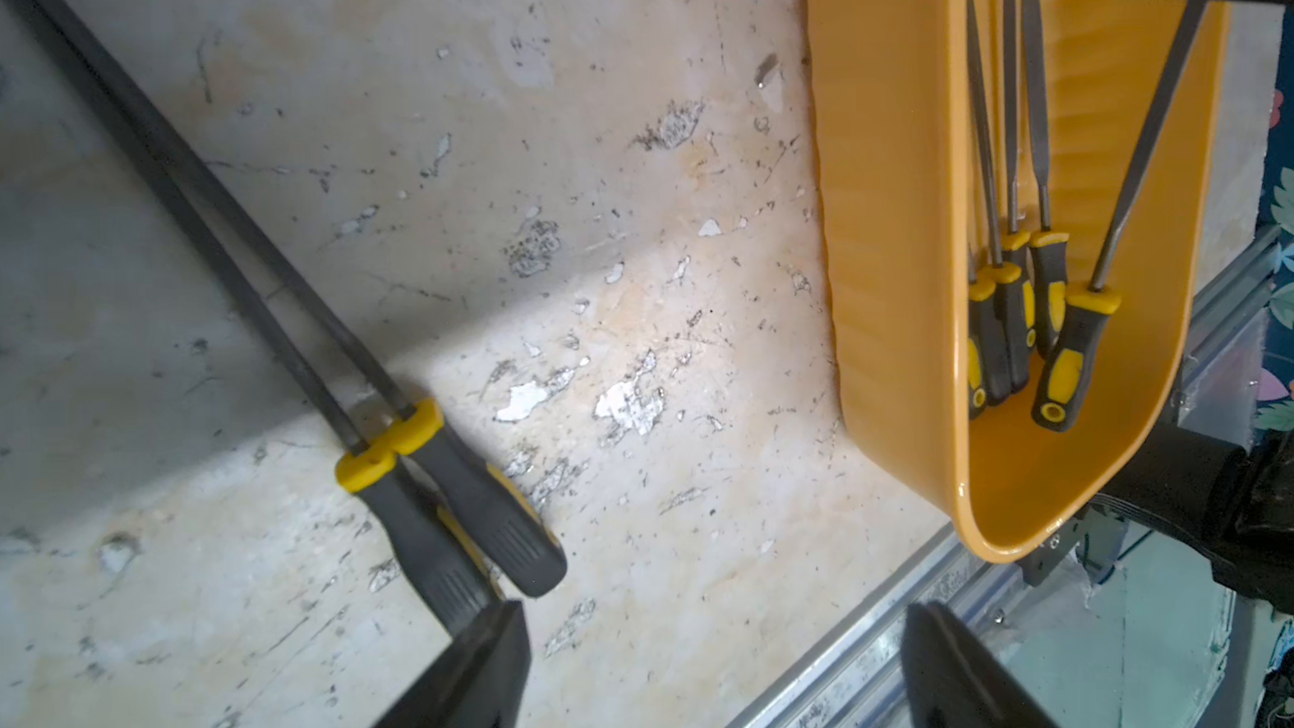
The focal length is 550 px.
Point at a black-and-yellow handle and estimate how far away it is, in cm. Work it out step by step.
Position in the image: (1092, 306)
Edge pixels: (1046, 427), (1096, 292)
Size in the image = √((1096 − 1046)² + (427 − 292)²) = 144 px
Actual size ≈ 5.7 cm
Distance = focal length × actual size / size in the image = 550 × 5.7 / 144 = 21.8 cm
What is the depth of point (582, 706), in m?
0.189
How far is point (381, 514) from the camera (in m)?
0.129
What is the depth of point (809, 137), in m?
0.195
